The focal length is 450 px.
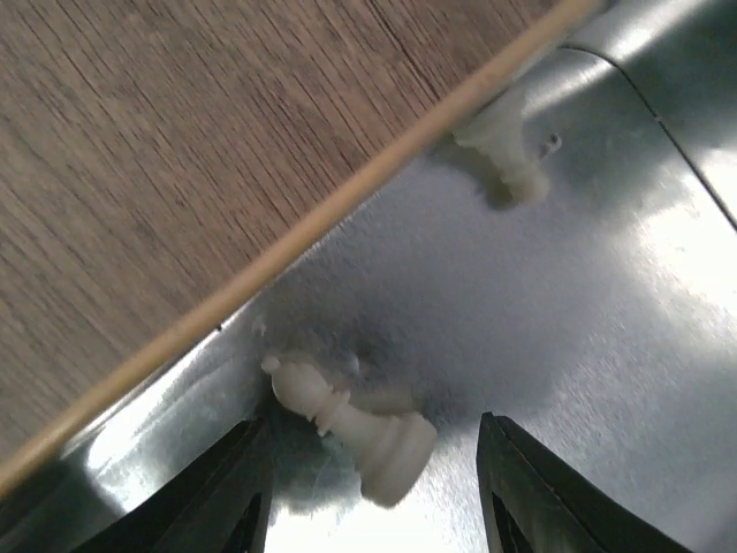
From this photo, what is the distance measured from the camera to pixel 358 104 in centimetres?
10.2

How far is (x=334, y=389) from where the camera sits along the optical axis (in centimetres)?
9.9

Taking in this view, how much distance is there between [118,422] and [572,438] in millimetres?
104

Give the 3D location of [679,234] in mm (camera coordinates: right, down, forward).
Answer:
(76, -11, 110)

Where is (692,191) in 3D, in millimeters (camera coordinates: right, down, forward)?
(79, -22, 110)

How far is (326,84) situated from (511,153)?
44mm

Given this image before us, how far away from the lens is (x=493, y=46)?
10.5cm

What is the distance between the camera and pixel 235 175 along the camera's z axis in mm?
99

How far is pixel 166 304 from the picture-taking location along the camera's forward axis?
97 mm

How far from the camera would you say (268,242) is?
0.100 m

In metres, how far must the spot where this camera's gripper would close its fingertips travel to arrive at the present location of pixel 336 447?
0.011

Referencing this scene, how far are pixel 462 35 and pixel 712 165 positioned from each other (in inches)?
2.68

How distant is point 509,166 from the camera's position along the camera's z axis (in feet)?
0.312

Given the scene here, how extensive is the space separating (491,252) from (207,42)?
7.8 centimetres

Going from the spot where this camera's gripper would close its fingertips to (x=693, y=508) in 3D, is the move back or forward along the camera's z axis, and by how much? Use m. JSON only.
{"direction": "forward", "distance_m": 0.018}

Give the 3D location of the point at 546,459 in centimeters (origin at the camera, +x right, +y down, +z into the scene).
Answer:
(2.8, 2.9, 7.2)

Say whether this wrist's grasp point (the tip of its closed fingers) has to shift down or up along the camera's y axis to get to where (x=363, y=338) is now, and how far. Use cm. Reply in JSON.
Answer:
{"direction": "up", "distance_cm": 2.2}

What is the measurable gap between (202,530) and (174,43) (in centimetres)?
9.4

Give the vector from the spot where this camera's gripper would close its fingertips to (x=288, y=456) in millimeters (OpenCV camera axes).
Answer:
(-20, 5, 5)

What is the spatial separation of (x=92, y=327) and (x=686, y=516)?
149 mm

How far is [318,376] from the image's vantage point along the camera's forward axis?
98mm

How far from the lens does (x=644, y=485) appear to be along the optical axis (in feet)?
0.366
